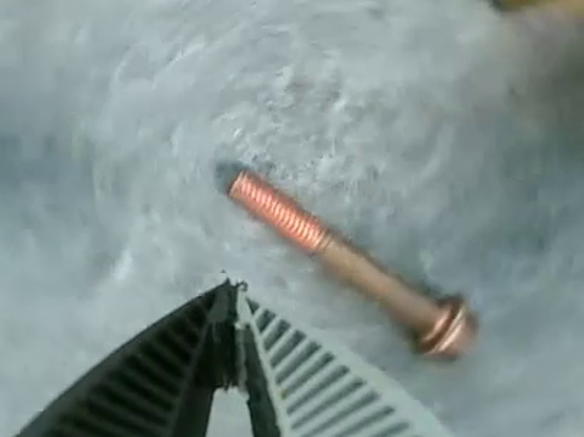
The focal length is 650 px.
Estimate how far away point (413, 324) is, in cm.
18.1
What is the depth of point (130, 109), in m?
0.175
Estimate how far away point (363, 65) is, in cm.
17.8
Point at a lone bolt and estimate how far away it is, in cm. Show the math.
Pixel: (345, 262)
Edge pixels: (227, 195), (468, 341)
Size in pixels = sqrt((468 - 227)**2 + (341 - 195)**2) = 282 px
Actual size ~ 7.8 cm
Distance = focal length * actual size / size in pixels = 650 * 7.8 / 282 = 18.0 cm
